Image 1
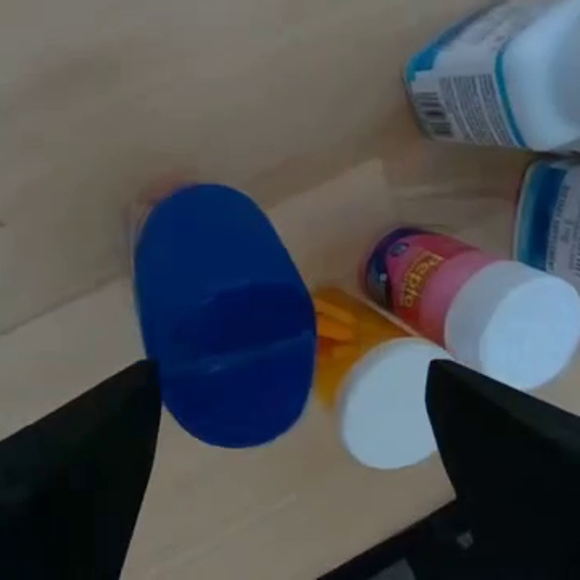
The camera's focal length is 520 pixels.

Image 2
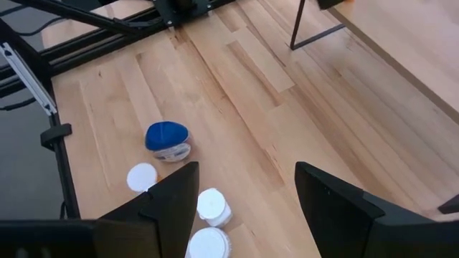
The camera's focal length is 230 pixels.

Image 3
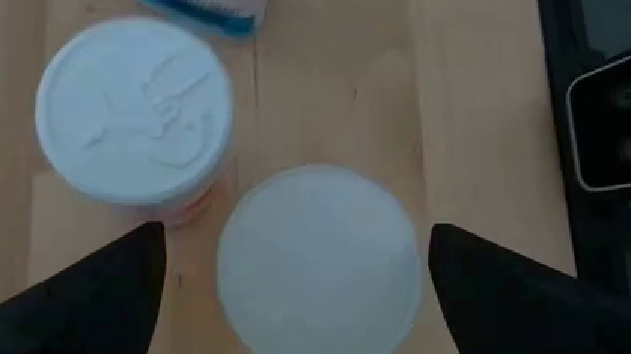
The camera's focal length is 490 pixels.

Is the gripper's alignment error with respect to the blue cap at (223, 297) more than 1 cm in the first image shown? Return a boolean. True
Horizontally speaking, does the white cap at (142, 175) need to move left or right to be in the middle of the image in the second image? Right
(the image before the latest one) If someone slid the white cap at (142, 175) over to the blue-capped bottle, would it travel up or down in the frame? Up
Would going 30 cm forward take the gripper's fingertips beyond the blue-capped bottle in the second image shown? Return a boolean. True
